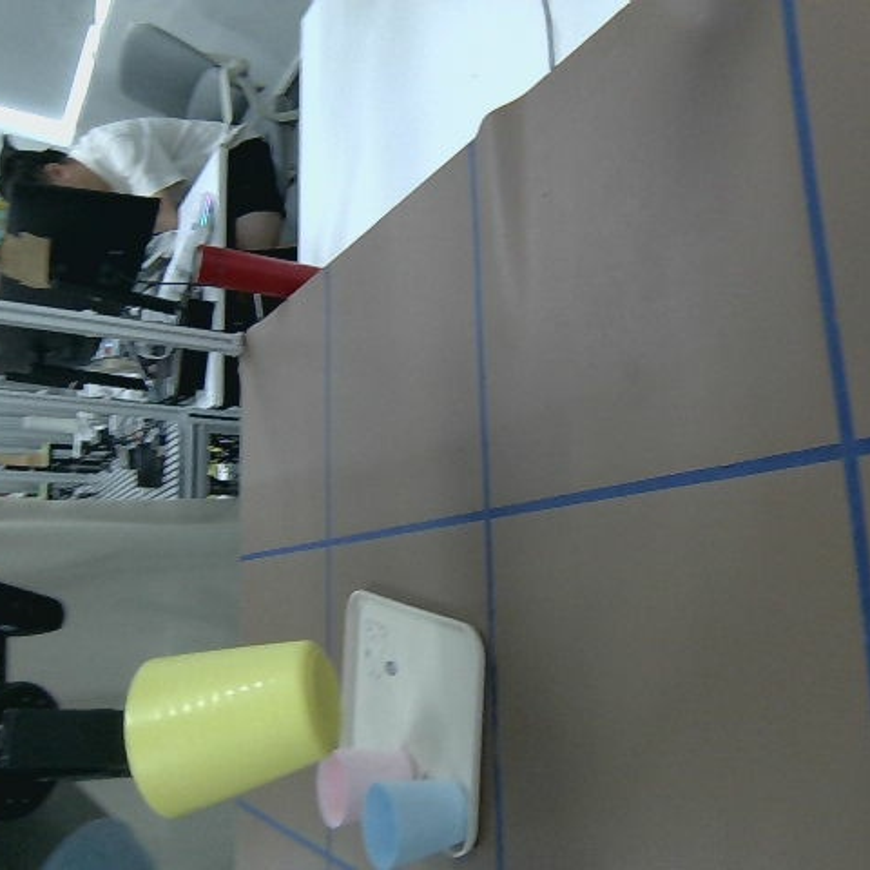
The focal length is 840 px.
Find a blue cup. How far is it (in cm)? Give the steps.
Pixel: (414, 820)
Edge pixels: (363, 826), (468, 821)
Apparent size = √((468 - 363)² + (826 - 821)²) = 105 px
True size ≈ 9.9 cm
Distance = focal length · true size / apparent size = 840 · 9.9 / 105 = 79.2 cm
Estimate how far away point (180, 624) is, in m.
1.939
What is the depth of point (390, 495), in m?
0.995
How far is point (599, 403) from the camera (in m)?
0.692
